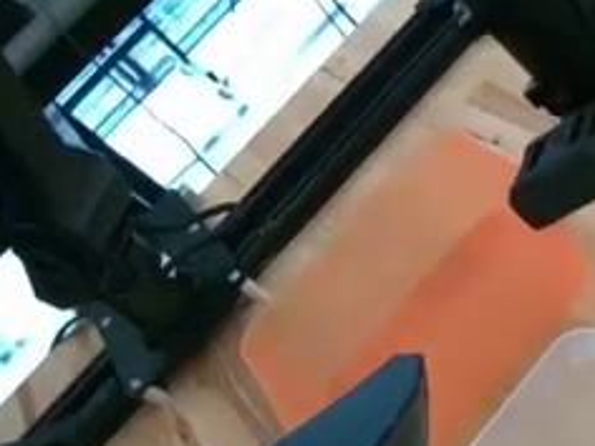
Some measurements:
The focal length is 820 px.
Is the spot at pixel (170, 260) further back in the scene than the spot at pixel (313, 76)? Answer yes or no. no
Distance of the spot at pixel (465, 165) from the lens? ~19.7 inches
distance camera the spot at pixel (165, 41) ~134.6 inches
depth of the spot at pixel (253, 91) ~118.5 inches
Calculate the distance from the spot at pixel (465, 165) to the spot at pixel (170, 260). ~10.3 inches
